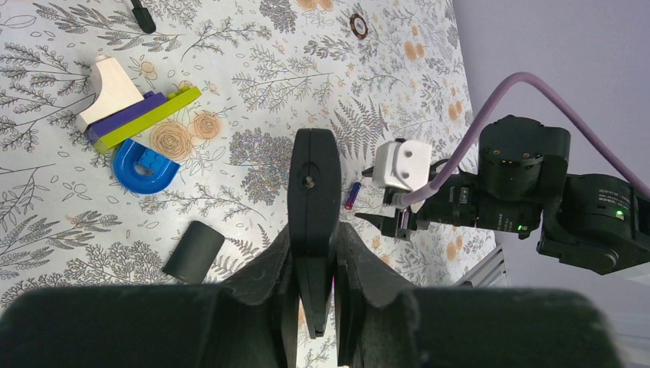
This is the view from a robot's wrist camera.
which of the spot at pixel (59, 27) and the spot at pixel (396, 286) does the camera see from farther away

the spot at pixel (59, 27)

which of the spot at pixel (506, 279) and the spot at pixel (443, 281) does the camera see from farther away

the spot at pixel (506, 279)

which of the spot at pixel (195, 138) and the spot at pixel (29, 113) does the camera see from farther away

the spot at pixel (195, 138)

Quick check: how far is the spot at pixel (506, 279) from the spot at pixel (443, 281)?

333 millimetres

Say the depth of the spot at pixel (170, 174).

296 millimetres

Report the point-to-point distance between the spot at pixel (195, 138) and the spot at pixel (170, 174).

53 millimetres

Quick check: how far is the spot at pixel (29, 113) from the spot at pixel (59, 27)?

76 millimetres

